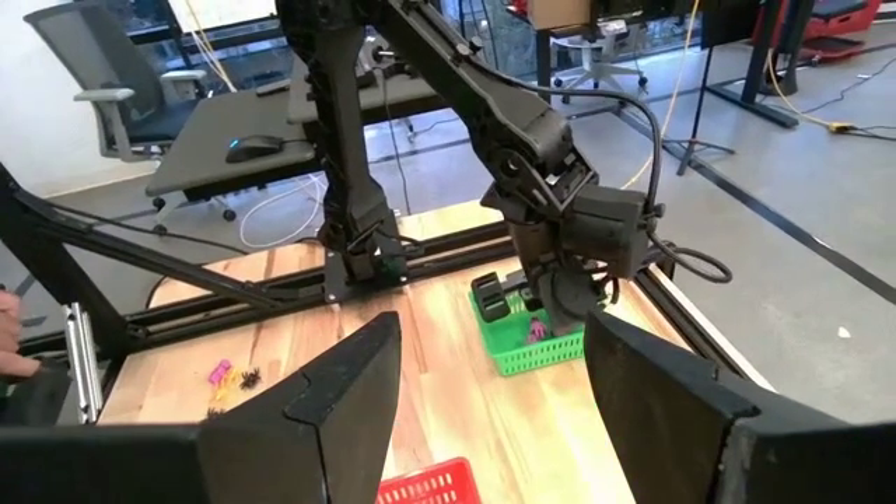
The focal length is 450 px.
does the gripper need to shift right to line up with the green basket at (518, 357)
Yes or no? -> yes
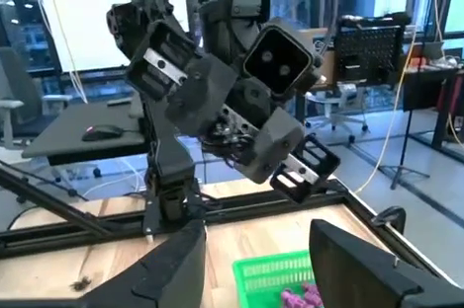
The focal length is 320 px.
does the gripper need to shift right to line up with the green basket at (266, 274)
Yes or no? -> yes
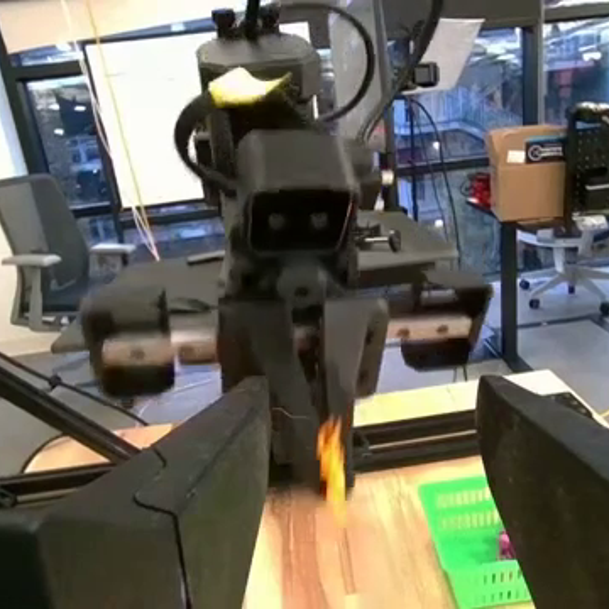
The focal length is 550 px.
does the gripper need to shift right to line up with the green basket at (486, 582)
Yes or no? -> yes
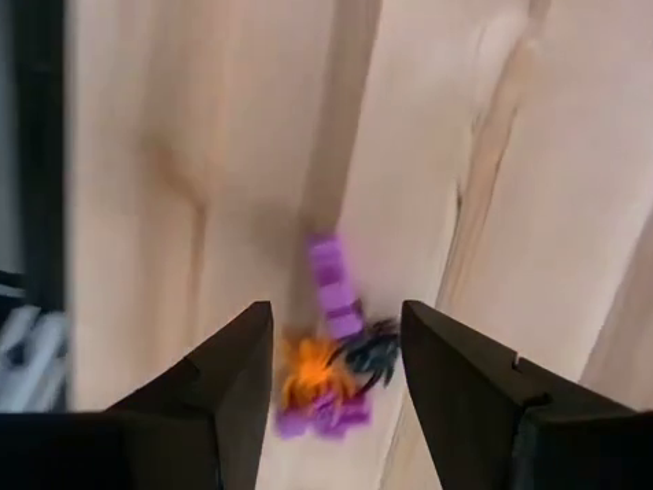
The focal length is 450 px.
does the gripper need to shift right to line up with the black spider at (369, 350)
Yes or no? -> yes
